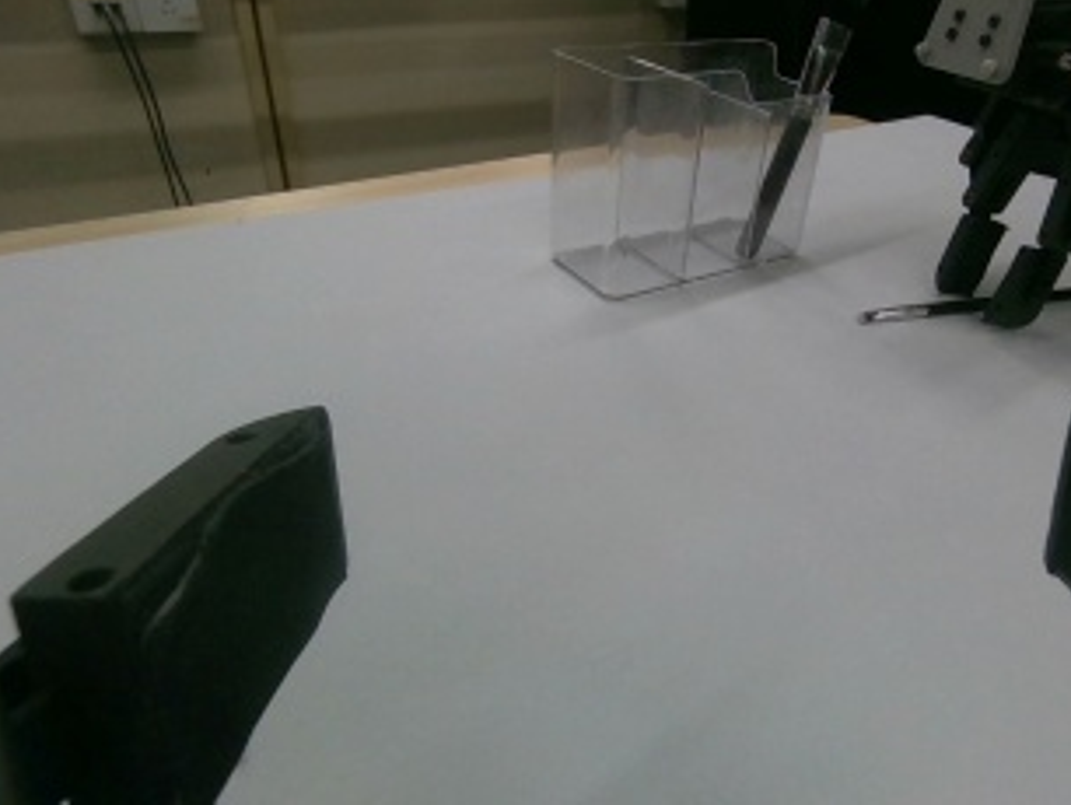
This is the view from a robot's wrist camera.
the organizer at (673, 113) width (real):
13.0 cm
